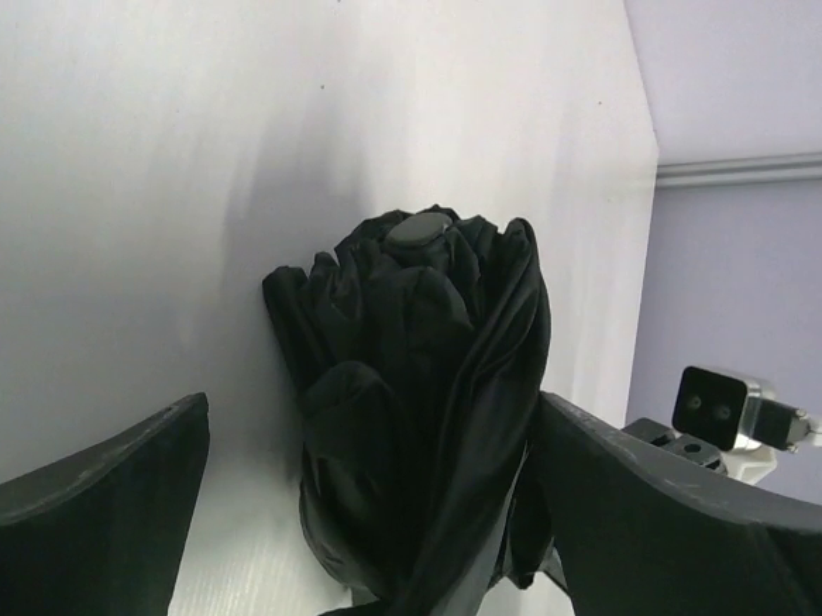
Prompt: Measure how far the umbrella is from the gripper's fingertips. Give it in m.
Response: 0.024 metres

